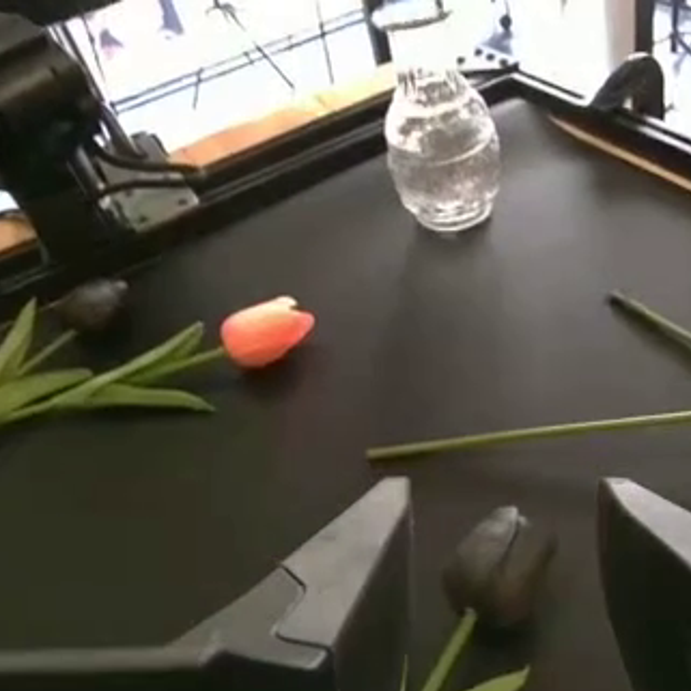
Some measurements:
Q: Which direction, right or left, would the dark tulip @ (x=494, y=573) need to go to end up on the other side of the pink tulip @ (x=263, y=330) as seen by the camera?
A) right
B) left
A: B
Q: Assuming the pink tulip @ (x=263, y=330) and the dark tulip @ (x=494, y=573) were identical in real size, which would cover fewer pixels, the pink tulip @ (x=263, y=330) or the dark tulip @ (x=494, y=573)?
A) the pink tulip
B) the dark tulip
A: A
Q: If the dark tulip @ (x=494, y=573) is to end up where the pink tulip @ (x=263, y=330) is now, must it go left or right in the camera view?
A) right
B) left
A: B
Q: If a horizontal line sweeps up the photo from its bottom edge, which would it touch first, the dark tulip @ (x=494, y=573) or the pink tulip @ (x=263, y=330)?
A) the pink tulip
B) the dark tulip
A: B
